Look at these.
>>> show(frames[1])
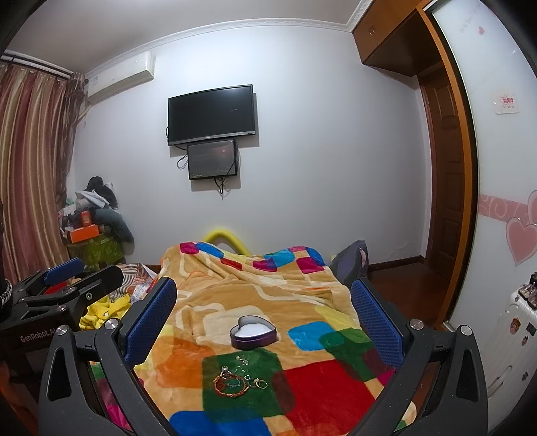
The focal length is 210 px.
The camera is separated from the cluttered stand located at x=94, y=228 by 130cm.
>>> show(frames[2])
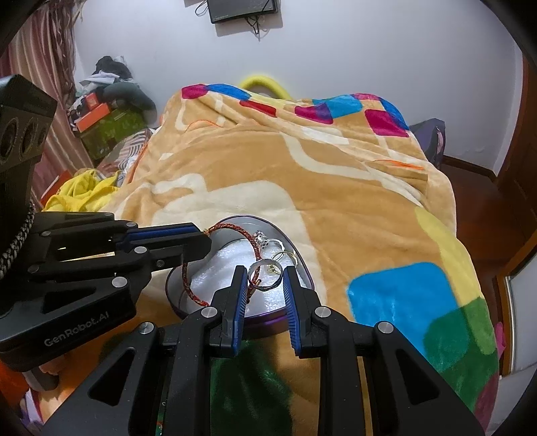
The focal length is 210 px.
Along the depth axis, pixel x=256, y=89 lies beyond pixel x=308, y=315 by 106cm.
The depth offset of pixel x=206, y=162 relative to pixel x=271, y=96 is -89cm.
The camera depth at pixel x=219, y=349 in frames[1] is 38cm.
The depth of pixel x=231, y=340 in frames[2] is 7cm.
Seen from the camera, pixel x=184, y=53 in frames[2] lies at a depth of 100cm.
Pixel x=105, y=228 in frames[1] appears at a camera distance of 146cm.
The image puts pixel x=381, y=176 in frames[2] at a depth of 26cm.
